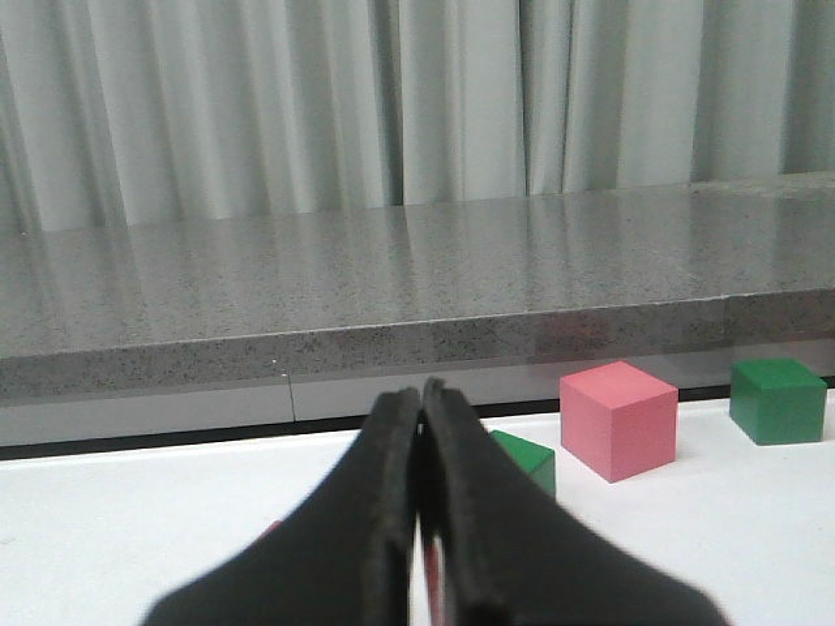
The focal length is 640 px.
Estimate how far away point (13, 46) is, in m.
1.009
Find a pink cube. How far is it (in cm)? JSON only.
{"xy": [619, 410], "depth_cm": 45.3}
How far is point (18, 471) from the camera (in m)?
0.550
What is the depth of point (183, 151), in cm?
110.1
